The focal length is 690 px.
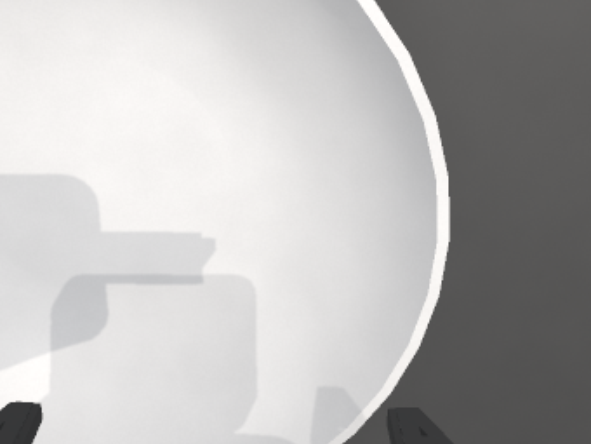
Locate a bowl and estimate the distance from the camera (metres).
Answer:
(68, 174), 0.205 metres

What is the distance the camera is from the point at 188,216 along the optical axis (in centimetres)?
21.3

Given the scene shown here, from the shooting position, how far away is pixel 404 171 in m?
0.179

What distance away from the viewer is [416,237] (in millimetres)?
184

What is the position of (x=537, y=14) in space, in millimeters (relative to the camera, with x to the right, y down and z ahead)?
(70, -60, 195)

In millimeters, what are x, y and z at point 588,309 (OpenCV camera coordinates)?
(99, 29, 241)

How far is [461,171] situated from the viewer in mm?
216

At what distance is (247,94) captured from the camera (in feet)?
0.642

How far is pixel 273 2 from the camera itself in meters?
0.168

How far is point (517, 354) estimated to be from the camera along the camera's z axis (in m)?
0.248

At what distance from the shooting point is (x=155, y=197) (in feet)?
0.689
